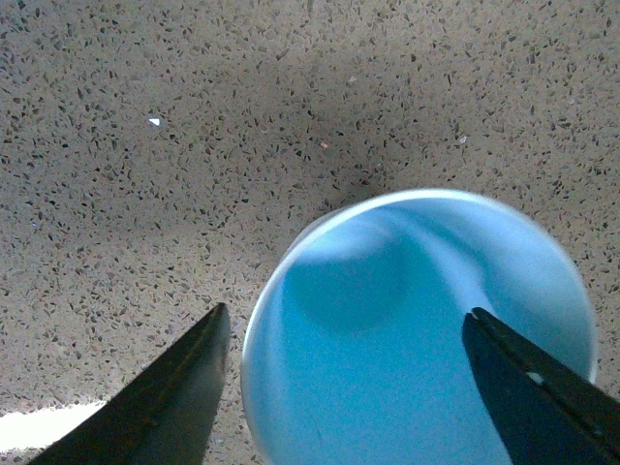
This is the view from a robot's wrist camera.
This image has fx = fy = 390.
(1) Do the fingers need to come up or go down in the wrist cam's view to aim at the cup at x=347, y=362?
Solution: Down.
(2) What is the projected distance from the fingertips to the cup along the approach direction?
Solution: 2.7 cm.
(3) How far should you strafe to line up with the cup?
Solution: 0.6 cm to the right.
